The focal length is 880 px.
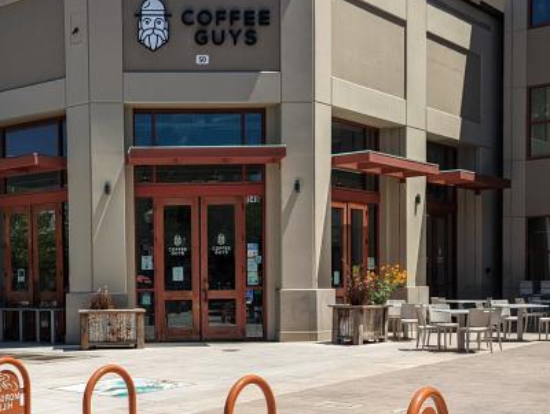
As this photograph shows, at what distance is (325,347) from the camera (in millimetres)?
20286

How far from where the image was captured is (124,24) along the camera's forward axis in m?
21.5

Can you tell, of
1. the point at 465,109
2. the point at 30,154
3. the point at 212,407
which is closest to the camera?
the point at 212,407

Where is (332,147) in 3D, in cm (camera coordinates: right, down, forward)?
(138, -145, 2311)

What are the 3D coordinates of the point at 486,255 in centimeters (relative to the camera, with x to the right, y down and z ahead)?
(668, 162, 2969)

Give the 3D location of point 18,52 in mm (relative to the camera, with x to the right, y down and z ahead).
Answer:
(-6611, -3993, 22646)

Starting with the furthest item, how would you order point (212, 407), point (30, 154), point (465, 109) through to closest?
point (465, 109) > point (30, 154) > point (212, 407)

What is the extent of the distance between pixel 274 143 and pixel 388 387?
9.77 meters

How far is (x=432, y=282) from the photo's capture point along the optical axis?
28.4 meters

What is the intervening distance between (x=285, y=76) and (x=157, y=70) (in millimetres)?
3069

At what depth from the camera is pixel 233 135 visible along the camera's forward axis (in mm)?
22154

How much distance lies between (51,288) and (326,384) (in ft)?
35.3

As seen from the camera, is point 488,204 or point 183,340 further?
point 488,204

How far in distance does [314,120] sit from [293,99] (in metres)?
0.70

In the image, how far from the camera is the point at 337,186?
76.4 ft

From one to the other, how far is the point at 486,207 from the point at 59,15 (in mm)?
15096

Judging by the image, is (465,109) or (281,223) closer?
(281,223)

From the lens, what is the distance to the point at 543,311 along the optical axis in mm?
27209

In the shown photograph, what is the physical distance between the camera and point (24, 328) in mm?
22179

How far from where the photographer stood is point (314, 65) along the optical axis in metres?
22.0

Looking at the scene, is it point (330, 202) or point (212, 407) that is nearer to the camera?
point (212, 407)

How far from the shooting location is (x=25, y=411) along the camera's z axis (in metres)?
8.55

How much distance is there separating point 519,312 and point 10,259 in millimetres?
13316
